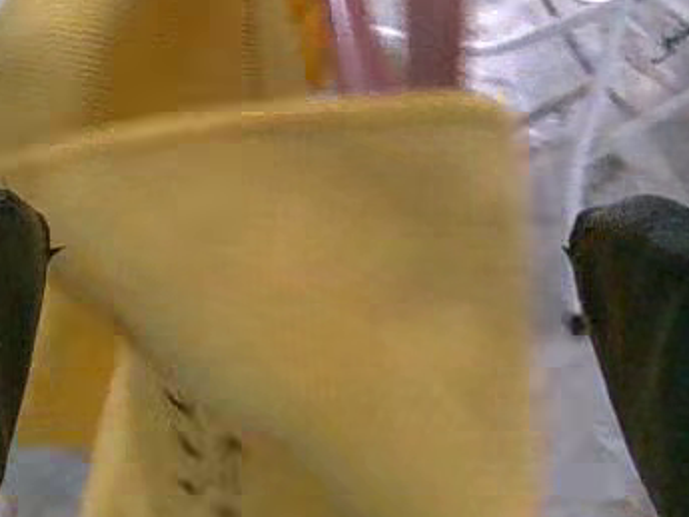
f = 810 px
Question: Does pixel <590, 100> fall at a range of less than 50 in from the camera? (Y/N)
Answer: Y

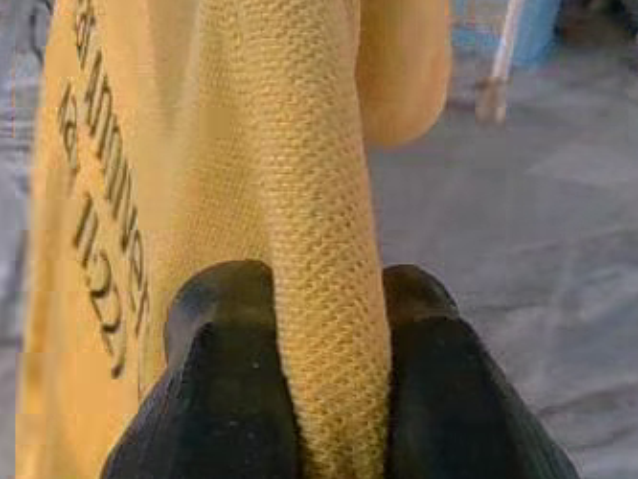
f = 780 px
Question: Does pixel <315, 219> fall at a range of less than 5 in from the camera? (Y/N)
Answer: Y

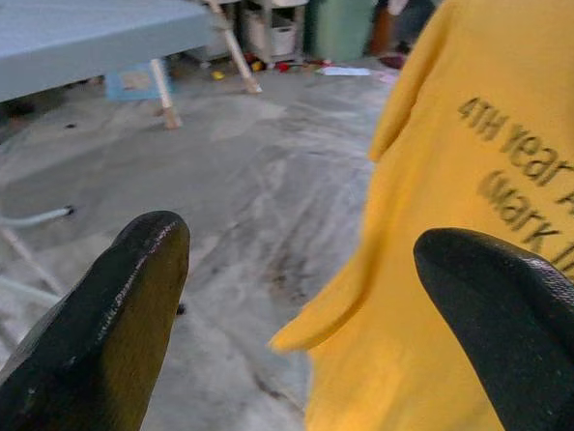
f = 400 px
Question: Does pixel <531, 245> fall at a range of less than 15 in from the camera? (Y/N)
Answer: Y

